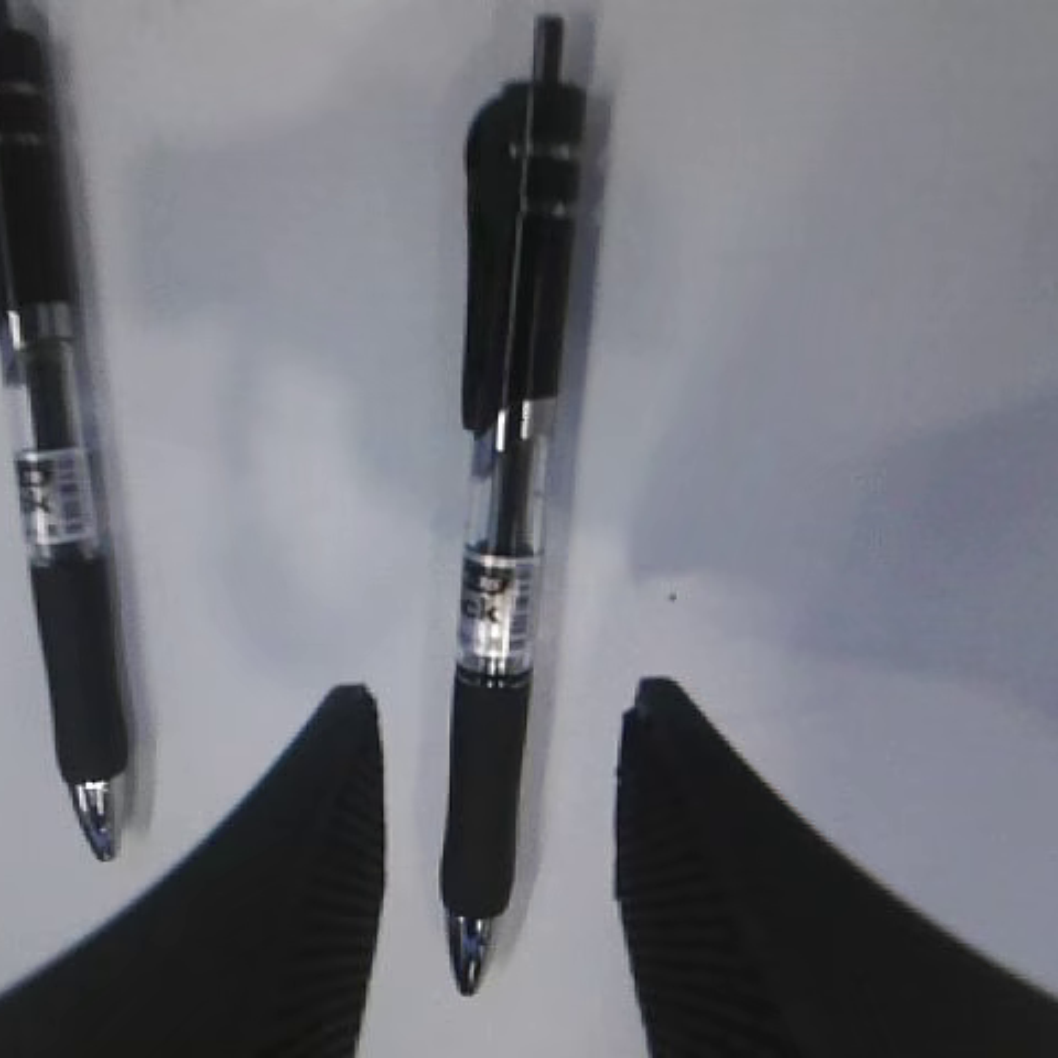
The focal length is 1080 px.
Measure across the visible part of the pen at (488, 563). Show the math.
Actual size ≈ 13.4 cm
Opposite edges: (454, 974), (529, 80)
Size in the image = √((529 - 454)² + (974 - 80)²) = 897 px
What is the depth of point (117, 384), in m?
0.180
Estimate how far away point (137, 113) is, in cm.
17.0
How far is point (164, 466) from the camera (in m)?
0.180
